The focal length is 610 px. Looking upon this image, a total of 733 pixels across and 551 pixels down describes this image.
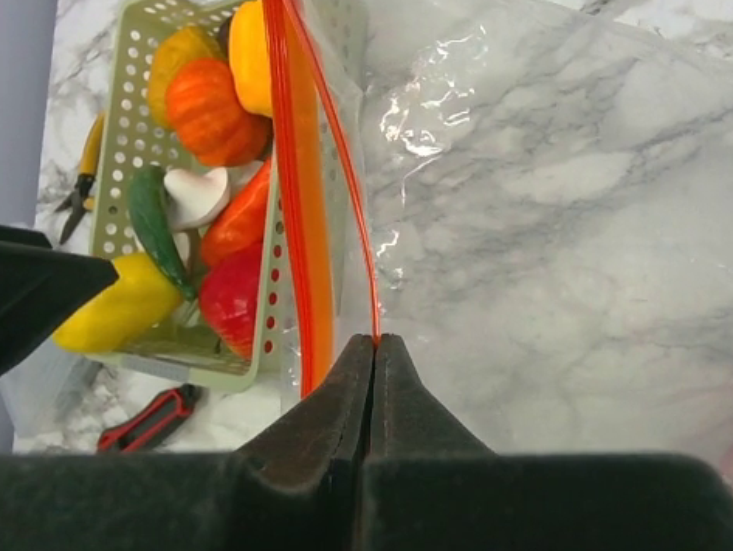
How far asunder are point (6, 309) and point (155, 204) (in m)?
0.167

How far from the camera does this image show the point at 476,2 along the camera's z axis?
0.394 metres

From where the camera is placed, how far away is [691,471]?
33 millimetres

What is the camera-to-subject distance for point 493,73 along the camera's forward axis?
0.382 meters

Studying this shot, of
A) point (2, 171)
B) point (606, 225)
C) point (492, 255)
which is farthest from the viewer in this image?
point (2, 171)

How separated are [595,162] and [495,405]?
153mm

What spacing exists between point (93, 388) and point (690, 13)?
1.993 feet

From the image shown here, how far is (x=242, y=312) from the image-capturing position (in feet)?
1.296

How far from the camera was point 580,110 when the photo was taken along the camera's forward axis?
0.344 m

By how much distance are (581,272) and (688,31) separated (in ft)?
0.459

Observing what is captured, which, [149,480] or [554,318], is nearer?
[149,480]

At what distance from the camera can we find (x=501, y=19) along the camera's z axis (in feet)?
1.253

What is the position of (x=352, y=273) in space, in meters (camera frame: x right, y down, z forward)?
(-0.009, -0.001, 0.431)

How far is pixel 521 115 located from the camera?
366mm

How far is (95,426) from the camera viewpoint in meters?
0.624

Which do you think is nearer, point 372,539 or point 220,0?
point 372,539

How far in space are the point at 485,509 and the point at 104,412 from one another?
65.2 cm

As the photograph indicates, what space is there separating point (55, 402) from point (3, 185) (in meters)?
0.310

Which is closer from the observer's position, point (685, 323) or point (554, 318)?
point (685, 323)

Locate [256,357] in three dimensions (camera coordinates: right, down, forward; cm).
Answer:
(-6.5, 4.9, 36.9)

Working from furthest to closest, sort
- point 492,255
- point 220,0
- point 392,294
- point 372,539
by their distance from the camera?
point 220,0 → point 392,294 → point 492,255 → point 372,539

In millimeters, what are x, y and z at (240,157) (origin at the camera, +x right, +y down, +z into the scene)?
(-94, -89, 465)

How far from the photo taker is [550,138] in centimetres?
35.3
